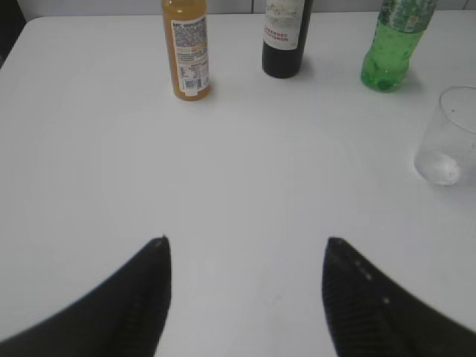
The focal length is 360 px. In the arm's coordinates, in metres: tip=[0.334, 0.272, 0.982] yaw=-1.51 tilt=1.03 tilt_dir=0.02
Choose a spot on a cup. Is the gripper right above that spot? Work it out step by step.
Cup: at (448, 137)
Going straight down, the gripper lands: below the image
Gap right in the image: about 0.223 m
Gap up in the image: about 0.214 m
Image right, in the arm's axes = (cos(yaw), sin(yaw)) = (cos(-1.51), sin(-1.51)) = (0.061, -0.998)
Image up, in the arm's axes = (-sin(yaw), cos(yaw)) = (0.998, 0.061)
Move = gap right * image right + gap up * image up = 0.223 * (0.061, -0.998) + 0.214 * (0.998, 0.061) = (0.227, -0.209) m
Target = tip + move = (0.334, 0.272) + (0.227, -0.209) = (0.561, 0.063) m
Distance to move = sqrt(0.227^2 + (-0.209)^2) = 0.309 m
Lined up (within 0.02 m)? 0.309 >= 0.02, so no
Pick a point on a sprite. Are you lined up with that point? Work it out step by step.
Sprite: at (390, 44)
Going straight down, the gripper lands: below the image
Gap right in the image: about 0.200 m
Gap up in the image: about 0.370 m
Image right, in the arm's axes = (cos(yaw), sin(yaw)) = (cos(-1.51), sin(-1.51)) = (0.061, -0.998)
Image up, in the arm's axes = (-sin(yaw), cos(yaw)) = (0.998, 0.061)
Move = gap right * image right + gap up * image up = 0.200 * (0.061, -0.998) + 0.370 * (0.998, 0.061) = (0.381, -0.177) m
Target = tip + move = (0.334, 0.272) + (0.381, -0.177) = (0.715, 0.095) m
Distance to move = sqrt(0.381^2 + (-0.177)^2) = 0.420 m
Lined up (within 0.02 m)? 0.420 >= 0.02, so no
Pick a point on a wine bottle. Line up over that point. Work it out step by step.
Wine bottle: at (284, 38)
Going straight down, the gripper lands: below the image
Gap right in the image: about 0.066 m
Gap up in the image: about 0.391 m
Image right, in the arm's axes = (cos(yaw), sin(yaw)) = (cos(-1.51), sin(-1.51)) = (0.061, -0.998)
Image up, in the arm's axes = (-sin(yaw), cos(yaw)) = (0.998, 0.061)
Move = gap right * image right + gap up * image up = 0.066 * (0.061, -0.998) + 0.391 * (0.998, 0.061) = (0.394, -0.042) m
Target = tip + move = (0.334, 0.272) + (0.394, -0.042) = (0.728, 0.230) m
Distance to move = sqrt(0.394^2 + (-0.042)^2) = 0.396 m
Lined up before the move (within 0.02 m)? 0.396 >= 0.02, so no
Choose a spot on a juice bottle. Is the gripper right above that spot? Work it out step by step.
Juice bottle: at (187, 48)
Going straight down, the gripper lands: below the image
Gap right in the image: about -0.058 m
Gap up in the image: about 0.339 m
Image right, in the arm's axes = (cos(yaw), sin(yaw)) = (cos(-1.51), sin(-1.51)) = (0.061, -0.998)
Image up, in the arm's axes = (-sin(yaw), cos(yaw)) = (0.998, 0.061)
Move = gap right * image right + gap up * image up = -0.058 * (0.061, -0.998) + 0.339 * (0.998, 0.061) = (0.335, 0.079) m
Target = tip + move = (0.334, 0.272) + (0.335, 0.079) = (0.669, 0.351) m
Distance to move = sqrt(0.335^2 + 0.079^2) = 0.344 m
Lined up (within 0.02 m)? 0.344 >= 0.02, so no
